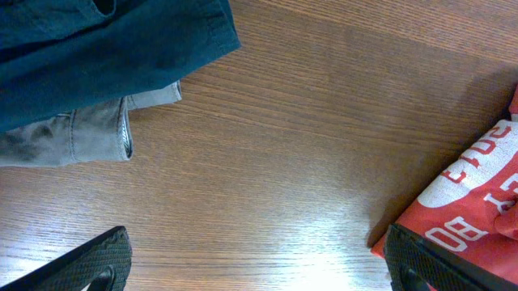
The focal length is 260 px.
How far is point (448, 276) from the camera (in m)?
0.064
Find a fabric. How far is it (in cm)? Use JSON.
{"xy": [119, 60], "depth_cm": 15.5}
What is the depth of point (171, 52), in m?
0.153
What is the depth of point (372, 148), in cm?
27.6
